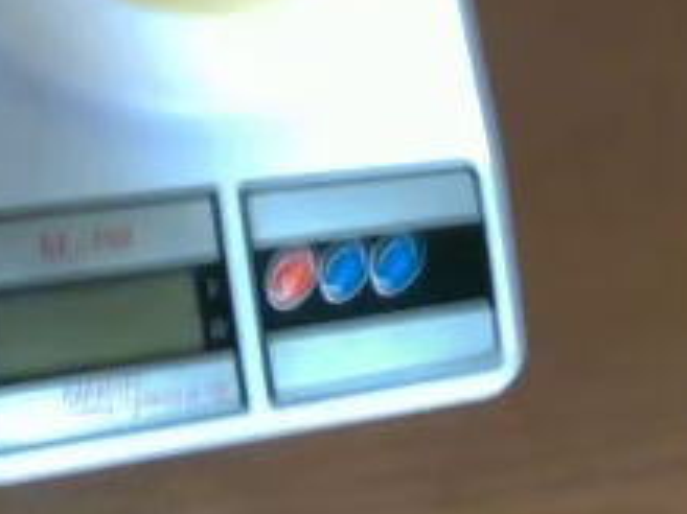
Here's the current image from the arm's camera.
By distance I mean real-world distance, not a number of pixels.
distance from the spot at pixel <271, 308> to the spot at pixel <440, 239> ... 5.0 cm
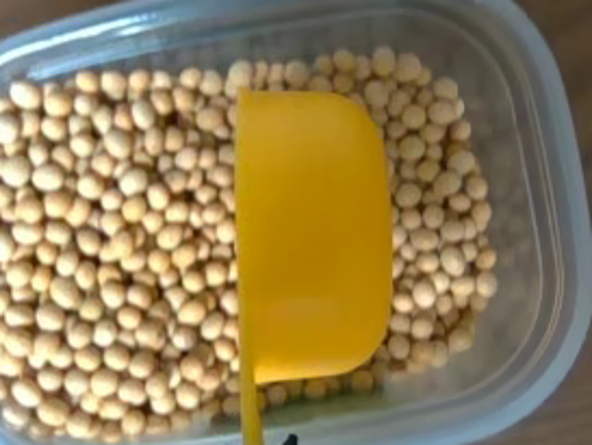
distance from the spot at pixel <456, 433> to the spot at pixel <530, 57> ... 8.7 cm
